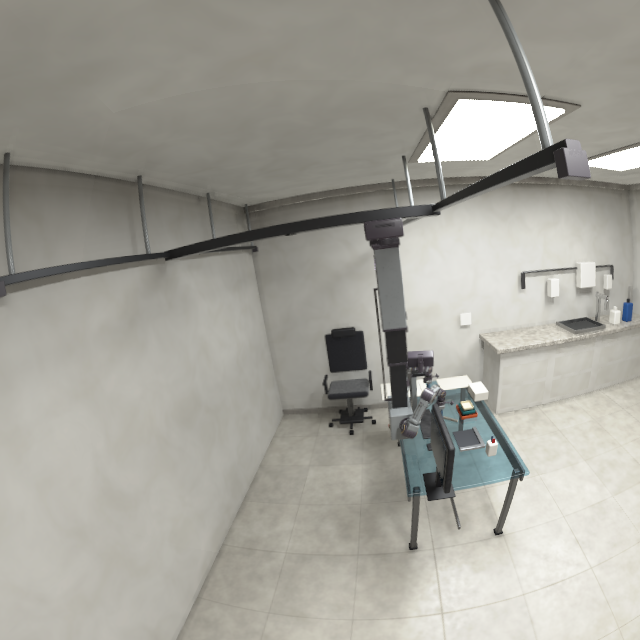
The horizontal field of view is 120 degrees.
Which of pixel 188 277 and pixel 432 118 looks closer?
pixel 432 118

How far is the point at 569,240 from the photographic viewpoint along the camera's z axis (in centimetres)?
320.1

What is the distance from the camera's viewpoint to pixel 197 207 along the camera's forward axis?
101.06 inches

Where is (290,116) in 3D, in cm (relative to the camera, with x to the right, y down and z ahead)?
(-15.1, -103.8, 131.9)

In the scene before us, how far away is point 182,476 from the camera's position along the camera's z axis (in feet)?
6.192

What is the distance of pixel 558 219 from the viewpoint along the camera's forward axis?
3.164m

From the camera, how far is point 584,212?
3.049 metres

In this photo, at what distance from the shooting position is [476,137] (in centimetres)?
168.4

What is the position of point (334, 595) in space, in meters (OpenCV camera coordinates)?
(0.104, 1.979, 1.569)

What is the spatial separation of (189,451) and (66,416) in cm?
113.8

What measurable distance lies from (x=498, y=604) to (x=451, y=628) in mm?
365

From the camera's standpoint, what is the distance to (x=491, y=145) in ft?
6.043

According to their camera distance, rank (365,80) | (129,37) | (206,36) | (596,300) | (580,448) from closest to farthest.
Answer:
(129,37) → (206,36) → (365,80) → (580,448) → (596,300)

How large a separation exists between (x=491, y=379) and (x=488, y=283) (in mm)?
1253

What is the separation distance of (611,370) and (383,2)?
5.010 m

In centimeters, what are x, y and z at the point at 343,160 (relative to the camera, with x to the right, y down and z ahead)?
(19.4, -131.8, 229.1)

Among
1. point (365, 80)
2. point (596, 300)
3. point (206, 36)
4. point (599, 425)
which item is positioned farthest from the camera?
point (596, 300)

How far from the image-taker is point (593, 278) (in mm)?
3112

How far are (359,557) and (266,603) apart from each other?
2.671ft

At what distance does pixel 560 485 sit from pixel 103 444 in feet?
11.847

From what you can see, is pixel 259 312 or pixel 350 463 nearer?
pixel 350 463

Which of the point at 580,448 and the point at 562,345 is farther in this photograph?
the point at 562,345

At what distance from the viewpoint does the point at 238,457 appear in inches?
110.54
